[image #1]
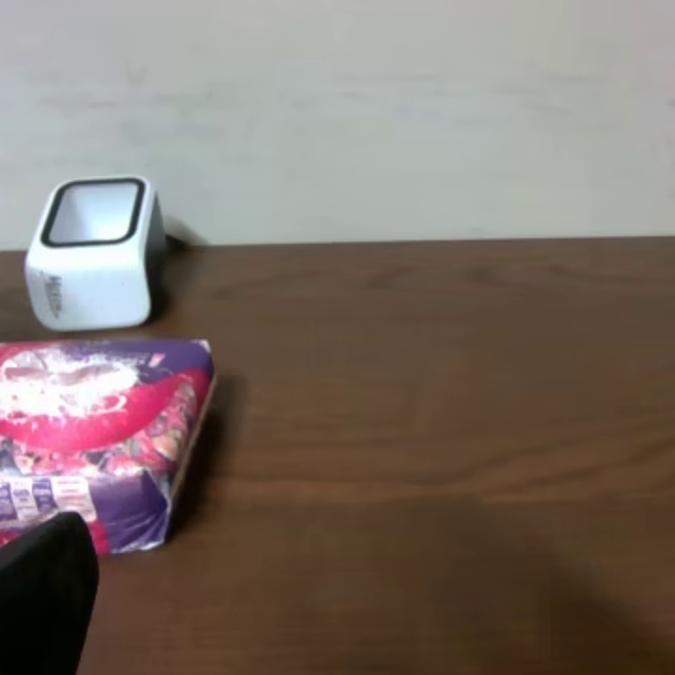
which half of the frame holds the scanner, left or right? left
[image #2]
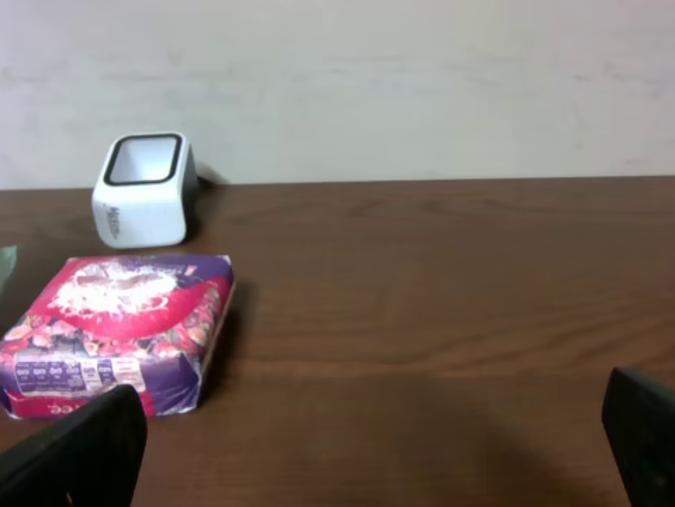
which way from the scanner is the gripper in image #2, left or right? right
